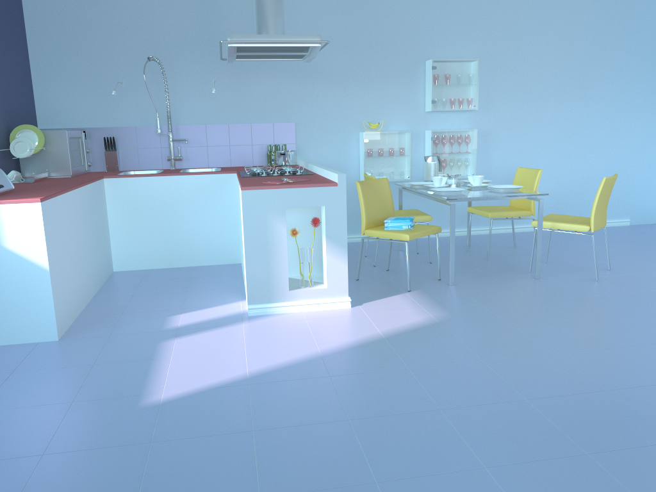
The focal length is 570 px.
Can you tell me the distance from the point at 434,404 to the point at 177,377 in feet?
3.67

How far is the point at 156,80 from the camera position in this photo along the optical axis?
482cm

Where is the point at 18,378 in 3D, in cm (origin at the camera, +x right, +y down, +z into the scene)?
(-138, 59, 254)

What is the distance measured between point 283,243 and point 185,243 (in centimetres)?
154

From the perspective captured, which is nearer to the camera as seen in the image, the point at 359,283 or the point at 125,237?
the point at 359,283

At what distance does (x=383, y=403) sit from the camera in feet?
7.28

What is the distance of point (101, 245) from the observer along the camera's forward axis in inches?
162

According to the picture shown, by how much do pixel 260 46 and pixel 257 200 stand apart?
109 centimetres

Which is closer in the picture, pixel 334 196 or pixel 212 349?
pixel 212 349

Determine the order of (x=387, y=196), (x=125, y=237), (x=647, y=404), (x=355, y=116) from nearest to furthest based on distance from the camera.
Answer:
(x=647, y=404) → (x=387, y=196) → (x=125, y=237) → (x=355, y=116)

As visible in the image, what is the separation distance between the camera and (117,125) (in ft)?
15.9

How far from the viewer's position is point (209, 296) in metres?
3.72

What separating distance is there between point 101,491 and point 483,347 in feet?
5.87

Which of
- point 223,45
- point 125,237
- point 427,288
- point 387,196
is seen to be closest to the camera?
point 427,288

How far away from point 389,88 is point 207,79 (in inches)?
63.9

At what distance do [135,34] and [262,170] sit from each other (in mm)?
1702

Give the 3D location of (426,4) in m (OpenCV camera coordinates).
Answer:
(0.88, -2.16, 5.10)

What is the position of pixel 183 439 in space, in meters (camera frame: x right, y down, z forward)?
(-0.51, 0.68, 1.99)

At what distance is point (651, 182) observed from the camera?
19.2ft

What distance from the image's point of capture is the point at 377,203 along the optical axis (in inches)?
158

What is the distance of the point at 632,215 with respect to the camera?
5.88 m

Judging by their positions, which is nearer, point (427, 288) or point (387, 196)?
point (427, 288)

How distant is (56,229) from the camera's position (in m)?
3.07
